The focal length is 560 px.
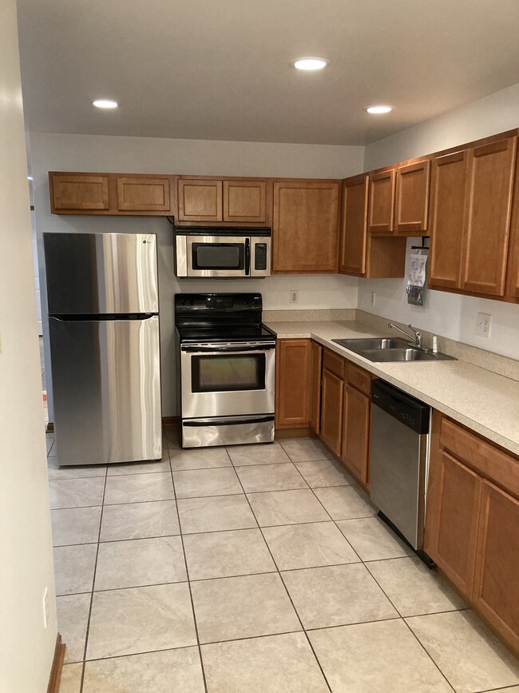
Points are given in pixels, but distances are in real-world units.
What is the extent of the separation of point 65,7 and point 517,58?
192 cm

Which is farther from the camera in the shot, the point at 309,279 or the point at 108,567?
the point at 309,279

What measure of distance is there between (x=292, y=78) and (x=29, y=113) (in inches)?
75.0

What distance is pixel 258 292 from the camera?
492 centimetres

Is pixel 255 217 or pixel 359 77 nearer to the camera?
pixel 359 77

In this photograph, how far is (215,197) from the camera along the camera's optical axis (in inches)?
172

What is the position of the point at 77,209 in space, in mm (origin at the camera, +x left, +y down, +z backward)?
(1371, -1032, -4219)

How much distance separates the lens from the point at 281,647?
2252 millimetres

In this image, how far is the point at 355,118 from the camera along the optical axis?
377 cm

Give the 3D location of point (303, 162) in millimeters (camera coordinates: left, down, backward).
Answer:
(-378, -1567, -4793)

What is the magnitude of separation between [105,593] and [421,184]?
271 centimetres

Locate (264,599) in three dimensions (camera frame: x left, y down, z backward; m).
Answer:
(-0.02, 1.15, -2.56)

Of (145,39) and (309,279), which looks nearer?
(145,39)

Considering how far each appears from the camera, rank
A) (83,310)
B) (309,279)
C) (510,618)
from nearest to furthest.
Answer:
(510,618)
(83,310)
(309,279)

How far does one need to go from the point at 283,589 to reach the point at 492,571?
95cm

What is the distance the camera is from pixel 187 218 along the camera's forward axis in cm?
436

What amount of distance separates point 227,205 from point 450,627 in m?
3.23

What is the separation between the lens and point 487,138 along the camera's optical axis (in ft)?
8.45

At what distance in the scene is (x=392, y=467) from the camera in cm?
302

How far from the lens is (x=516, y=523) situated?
81.1 inches

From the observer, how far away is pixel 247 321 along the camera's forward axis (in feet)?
15.8

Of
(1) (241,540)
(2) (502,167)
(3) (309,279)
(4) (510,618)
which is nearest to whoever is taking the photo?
(4) (510,618)

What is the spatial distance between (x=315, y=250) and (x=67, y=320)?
2.03 m
